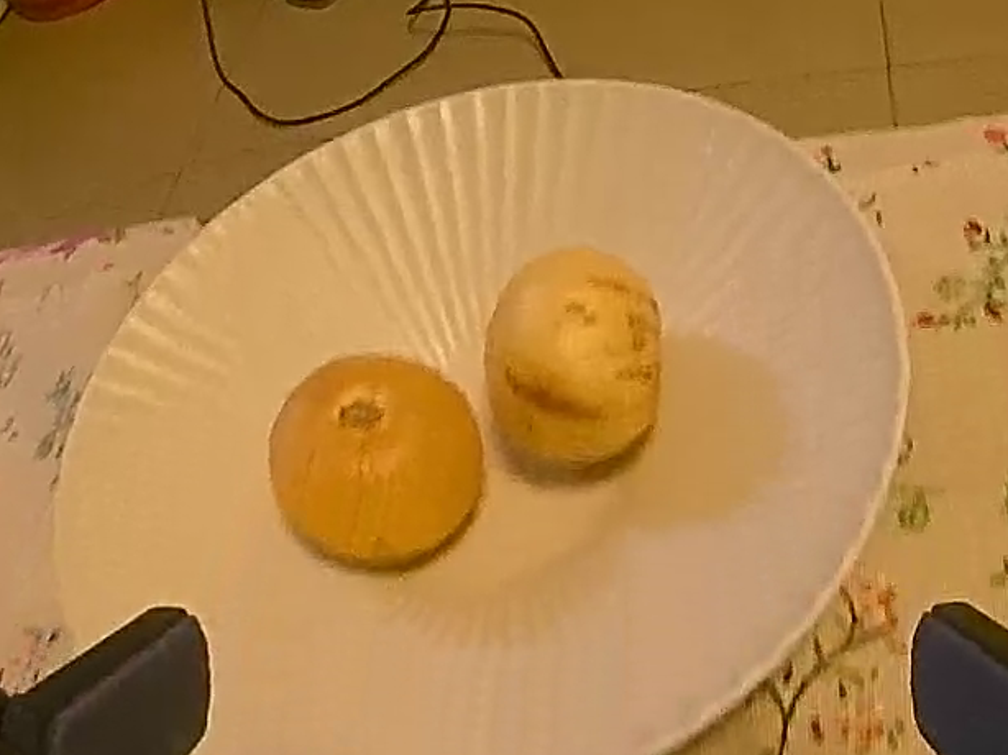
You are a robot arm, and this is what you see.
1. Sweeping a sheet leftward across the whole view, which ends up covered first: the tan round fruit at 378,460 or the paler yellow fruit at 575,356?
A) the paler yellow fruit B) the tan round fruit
A)
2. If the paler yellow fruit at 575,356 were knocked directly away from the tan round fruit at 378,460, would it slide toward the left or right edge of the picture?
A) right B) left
A)
